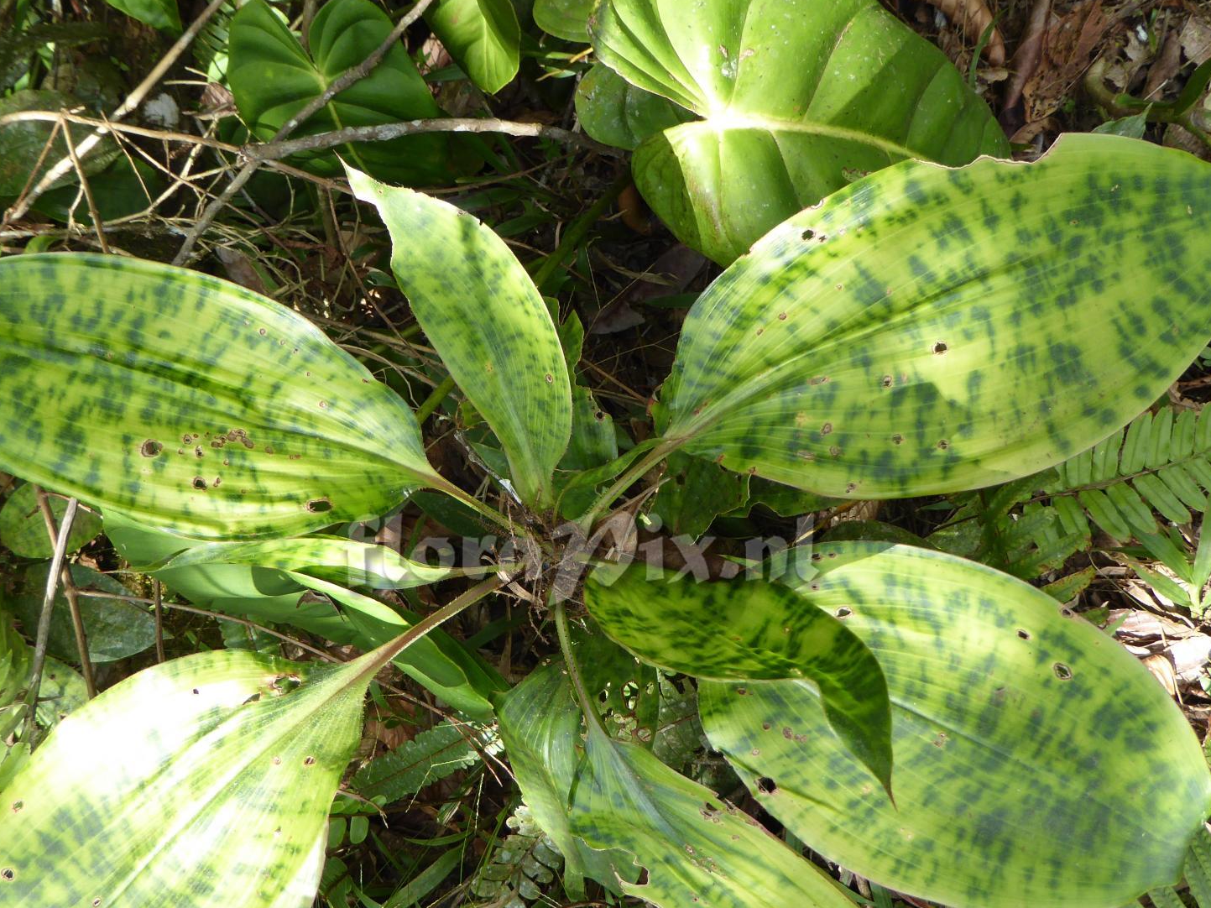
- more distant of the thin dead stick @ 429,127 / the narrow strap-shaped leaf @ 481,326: thin dead stick
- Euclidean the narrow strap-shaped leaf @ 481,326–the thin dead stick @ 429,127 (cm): 17.0
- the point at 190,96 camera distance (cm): 73.6
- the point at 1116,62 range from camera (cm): 75.2
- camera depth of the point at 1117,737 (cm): 50.4
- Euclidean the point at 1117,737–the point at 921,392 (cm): 17.2
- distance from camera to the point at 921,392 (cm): 52.6
